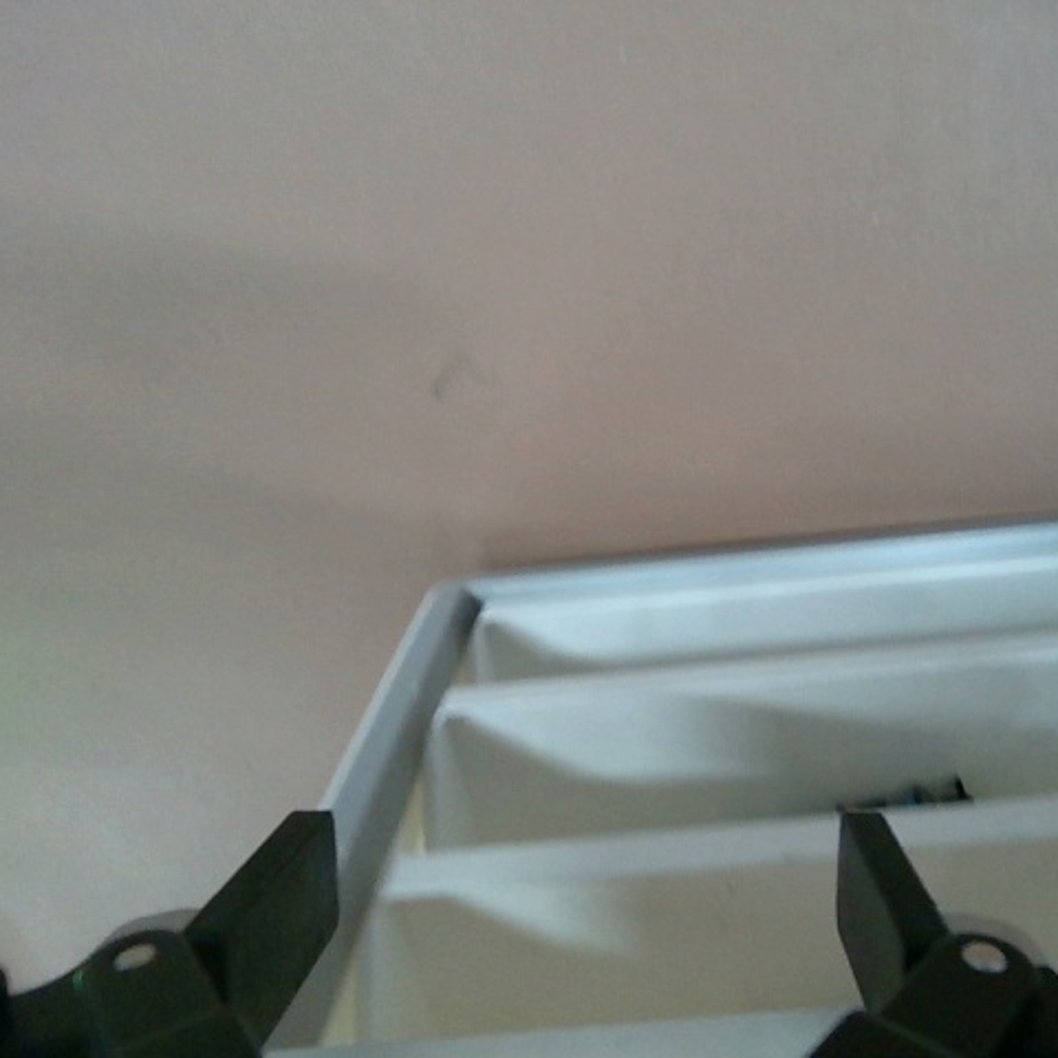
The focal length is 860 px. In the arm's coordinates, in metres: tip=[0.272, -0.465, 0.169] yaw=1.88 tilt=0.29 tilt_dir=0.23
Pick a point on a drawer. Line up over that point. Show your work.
Drawer: pixel (856, 739)
Spot straight below the gripper: (624, 529)
Gap right in the picture ≈ 0.074 m
Gap up in the picture ≈ -0.038 m
Picture right, in the arm's axes = (cos(yaw), sin(yaw)) = (cos(1.88), sin(1.88)) = (-0.304, 0.953)
Picture up, in the arm's axes = (-sin(yaw), cos(yaw)) = (-0.953, -0.304)
Move = gap right · picture right + gap up · picture up = 0.074 · (-0.304, 0.953) + (-0.038) · (-0.953, -0.304) = (0.014, 0.082) m
Target = tip + move = (0.272, -0.465) + (0.014, 0.082) = (0.286, -0.383) m
Length of the move = √(0.014² + 0.082²) = 0.083 m
Already lined up (within 0.02 m)? 0.083 ≥ 0.02, so no
